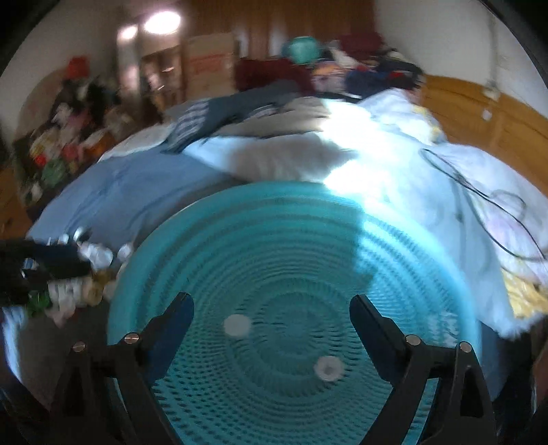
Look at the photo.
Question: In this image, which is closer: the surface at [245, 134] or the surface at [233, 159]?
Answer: the surface at [233, 159]

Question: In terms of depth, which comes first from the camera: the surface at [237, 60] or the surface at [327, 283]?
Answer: the surface at [327, 283]

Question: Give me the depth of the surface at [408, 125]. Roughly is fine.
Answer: roughly 674mm

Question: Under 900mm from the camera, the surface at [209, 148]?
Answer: yes

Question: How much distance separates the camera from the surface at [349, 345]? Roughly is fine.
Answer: roughly 219mm

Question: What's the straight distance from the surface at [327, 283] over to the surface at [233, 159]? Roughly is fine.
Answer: roughly 460mm

